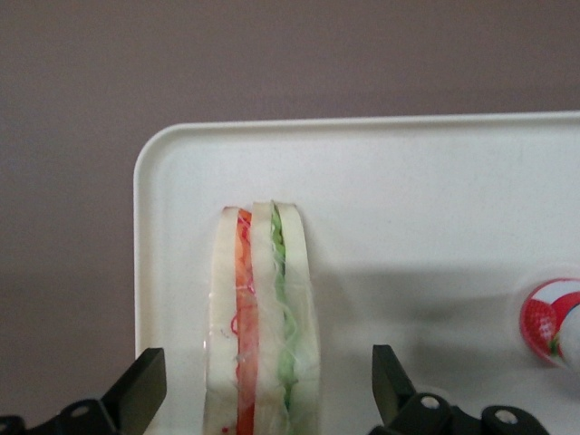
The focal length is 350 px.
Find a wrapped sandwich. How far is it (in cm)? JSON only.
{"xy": [263, 317], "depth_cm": 15.3}
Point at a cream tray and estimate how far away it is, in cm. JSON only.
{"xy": [435, 199], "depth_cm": 20.8}
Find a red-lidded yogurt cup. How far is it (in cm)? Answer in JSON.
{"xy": [553, 322], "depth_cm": 17.8}
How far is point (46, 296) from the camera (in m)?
0.24
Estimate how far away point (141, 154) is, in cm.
21.9
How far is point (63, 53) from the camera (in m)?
0.24
